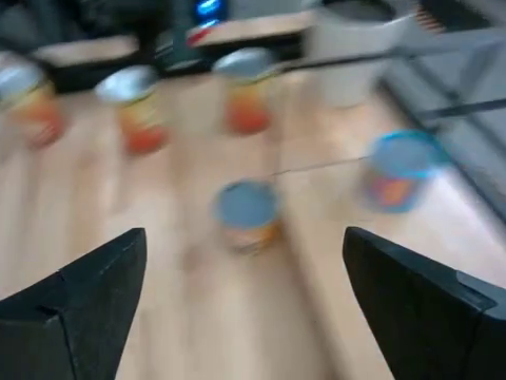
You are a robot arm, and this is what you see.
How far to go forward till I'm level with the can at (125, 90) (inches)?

13.8 inches forward.

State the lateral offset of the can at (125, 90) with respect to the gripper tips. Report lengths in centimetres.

Probably 13.0 centimetres to the left.

